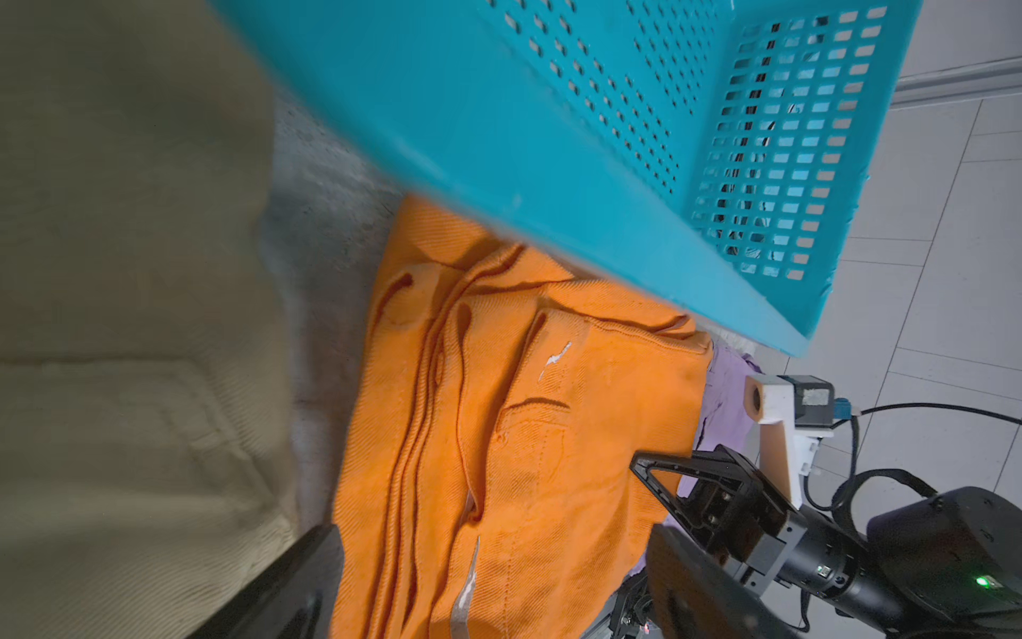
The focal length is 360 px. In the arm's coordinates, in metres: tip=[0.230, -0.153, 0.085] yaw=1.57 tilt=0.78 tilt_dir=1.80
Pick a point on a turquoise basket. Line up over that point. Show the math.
Turquoise basket: pixel (658, 136)
Spot straight below the gripper: (385, 421)
Gap right in the picture ≈ 0.194 m
Gap up in the picture ≈ 0.114 m
Picture right, in the arm's axes = (cos(yaw), sin(yaw)) = (cos(1.57), sin(1.57)) = (0.001, 1.000)
Picture up, in the arm's axes = (-sin(yaw), cos(yaw)) = (-1.000, 0.001)
Move = gap right × picture right + gap up × picture up = 0.194 × (0.001, 1.000) + 0.114 × (-1.000, 0.001) = (-0.114, 0.194) m
New position = tip + move = (0.230, -0.153) + (-0.114, 0.194) = (0.116, 0.041) m
Length of the move = √((-0.114)² + 0.194²) = 0.225 m
Lined up before moving (within 0.02 m)? 0.225 ≥ 0.02, so no
